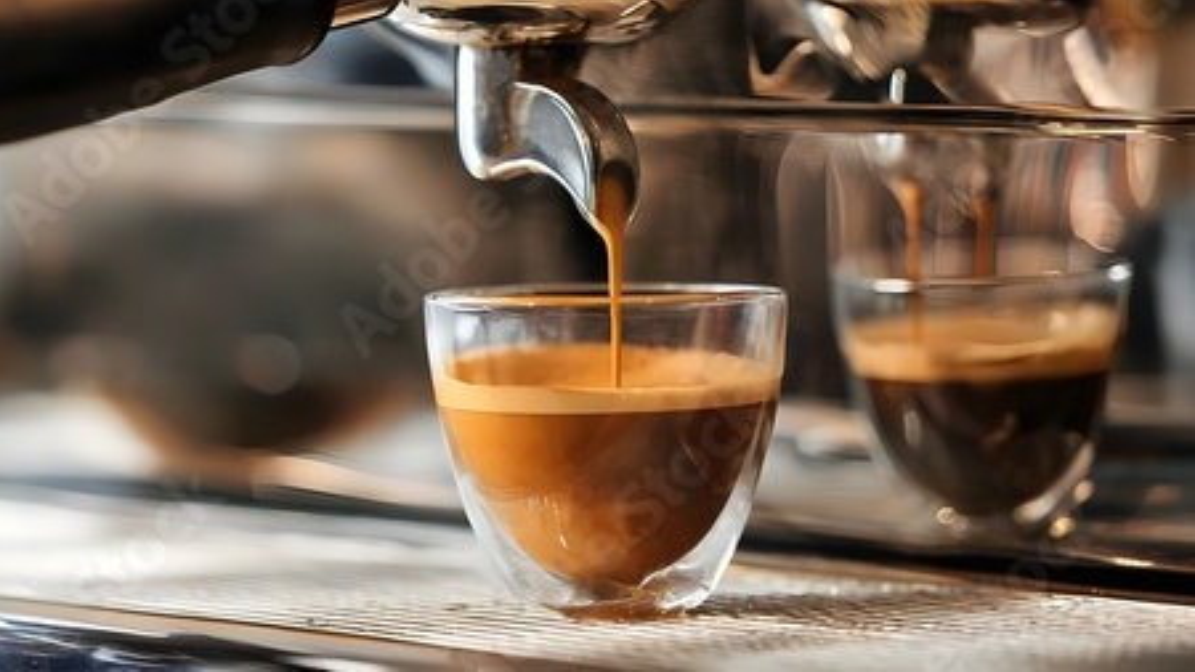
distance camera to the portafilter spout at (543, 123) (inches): 25.4
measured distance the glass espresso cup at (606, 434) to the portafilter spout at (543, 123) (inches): 2.3
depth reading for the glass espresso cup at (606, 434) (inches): 25.2
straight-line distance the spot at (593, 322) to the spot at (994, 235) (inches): 4.3
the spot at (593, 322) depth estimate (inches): 25.7
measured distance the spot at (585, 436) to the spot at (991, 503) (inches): 4.3
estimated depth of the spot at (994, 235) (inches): 28.3
